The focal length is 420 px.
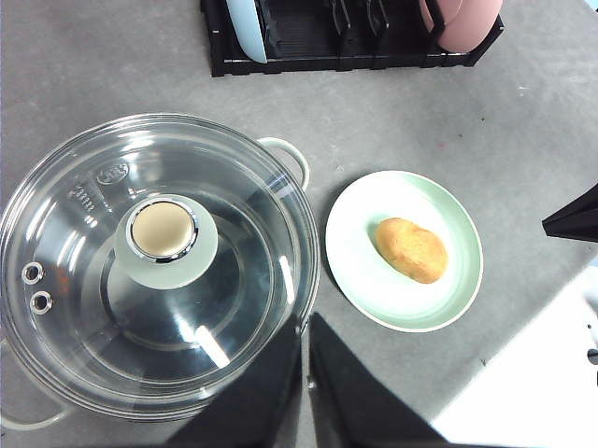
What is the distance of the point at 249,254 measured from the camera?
0.46 metres

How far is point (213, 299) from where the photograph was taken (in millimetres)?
443

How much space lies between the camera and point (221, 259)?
455 millimetres

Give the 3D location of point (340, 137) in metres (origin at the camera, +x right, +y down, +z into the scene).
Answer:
(0.041, -0.118, 0.582)

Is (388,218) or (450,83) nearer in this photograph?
(388,218)

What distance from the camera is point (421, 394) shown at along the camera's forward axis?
0.49m

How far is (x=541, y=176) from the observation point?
2.082 feet

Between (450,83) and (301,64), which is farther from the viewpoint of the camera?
(450,83)

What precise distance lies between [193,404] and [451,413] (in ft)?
1.02

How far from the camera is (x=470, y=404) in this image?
19.45 inches

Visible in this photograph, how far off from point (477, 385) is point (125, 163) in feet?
1.49

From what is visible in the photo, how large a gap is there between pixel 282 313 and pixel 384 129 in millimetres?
343

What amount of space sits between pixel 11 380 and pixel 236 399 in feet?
1.45

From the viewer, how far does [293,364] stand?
0.316ft

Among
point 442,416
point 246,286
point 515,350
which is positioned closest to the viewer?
point 246,286

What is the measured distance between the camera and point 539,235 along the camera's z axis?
59.8 centimetres

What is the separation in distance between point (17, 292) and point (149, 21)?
41.9cm

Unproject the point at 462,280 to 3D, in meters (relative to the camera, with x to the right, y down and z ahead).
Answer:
(0.191, 0.072, 0.538)

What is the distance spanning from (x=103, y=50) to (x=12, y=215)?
0.31m

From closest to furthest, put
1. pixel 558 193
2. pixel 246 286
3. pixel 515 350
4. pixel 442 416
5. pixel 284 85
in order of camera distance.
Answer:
pixel 246 286
pixel 442 416
pixel 515 350
pixel 284 85
pixel 558 193

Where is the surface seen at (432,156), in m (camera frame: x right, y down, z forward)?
(0.172, -0.096, 0.606)

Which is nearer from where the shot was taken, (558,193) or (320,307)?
(320,307)

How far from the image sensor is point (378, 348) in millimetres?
497
